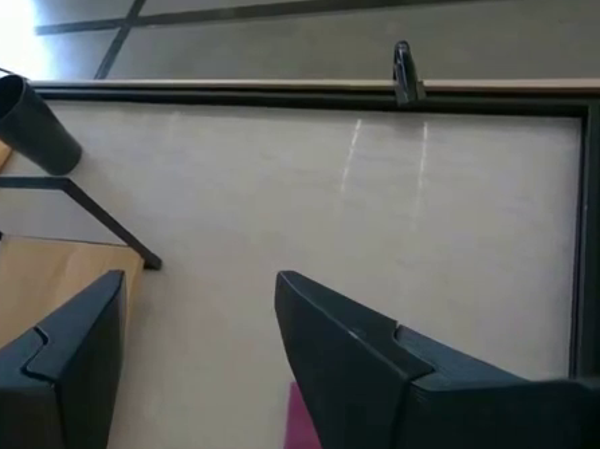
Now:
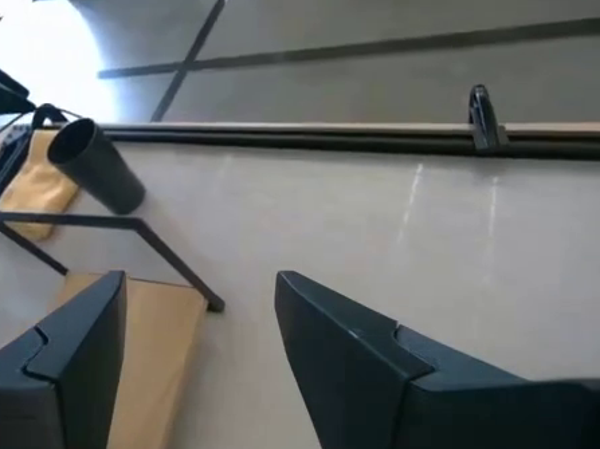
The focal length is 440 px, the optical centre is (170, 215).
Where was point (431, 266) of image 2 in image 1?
[356, 218]
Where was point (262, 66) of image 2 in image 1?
[206, 22]
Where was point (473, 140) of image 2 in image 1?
[395, 95]
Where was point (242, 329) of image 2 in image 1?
[179, 285]
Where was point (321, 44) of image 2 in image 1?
[265, 1]
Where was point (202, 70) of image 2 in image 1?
[146, 26]
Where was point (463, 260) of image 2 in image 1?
[384, 212]
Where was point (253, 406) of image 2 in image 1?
[189, 359]
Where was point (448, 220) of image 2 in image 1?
[373, 174]
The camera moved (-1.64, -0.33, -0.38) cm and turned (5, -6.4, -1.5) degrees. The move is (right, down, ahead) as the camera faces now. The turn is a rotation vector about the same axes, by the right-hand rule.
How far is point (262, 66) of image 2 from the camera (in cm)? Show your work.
In image 1: (206, 22)
Lens distortion: small
With the camera's turn undone = (206, 22) rotated by (-5, 6.4, 1.5) degrees = (259, 65)
Parallax in x = 259 − 262 = -3 px, too small to triangulate
Depth ≈ 208.0 cm
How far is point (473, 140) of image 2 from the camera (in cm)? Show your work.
In image 1: (395, 95)
Lens distortion: small
With the camera's turn undone = (395, 95) rotated by (-5, 6.4, 1.5) degrees = (458, 136)
Parallax in x = 458 − 473 = -15 px
Pixels from centre = 458 − 170 = 288 px
Depth = (focal length × move right − pixels from centre × move ahead) / parallax = (440 × (-1.64) − 288 × (-0.38)) / (-15) = (-721.6 − (-109.44)) / (-15) = -612.16 / (-15) = 40.8 cm
